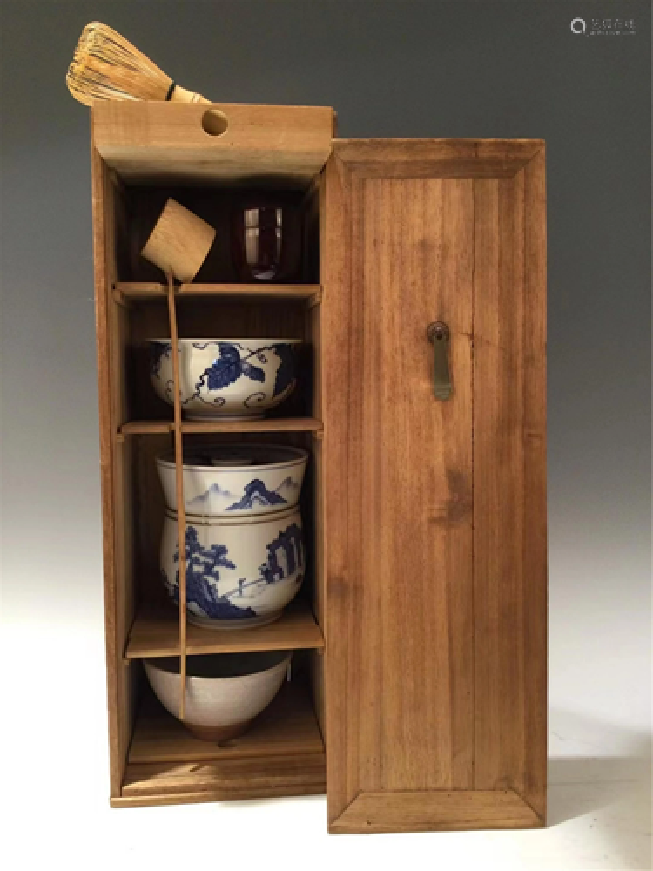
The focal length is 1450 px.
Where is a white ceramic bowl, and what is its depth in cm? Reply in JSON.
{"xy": [225, 375], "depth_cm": 122.7}
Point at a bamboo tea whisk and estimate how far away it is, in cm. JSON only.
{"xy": [119, 70], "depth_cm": 115.6}
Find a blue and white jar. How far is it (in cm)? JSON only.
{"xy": [235, 478], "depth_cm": 124.6}
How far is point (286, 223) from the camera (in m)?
1.257
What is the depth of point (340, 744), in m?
1.190
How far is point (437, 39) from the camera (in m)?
1.489
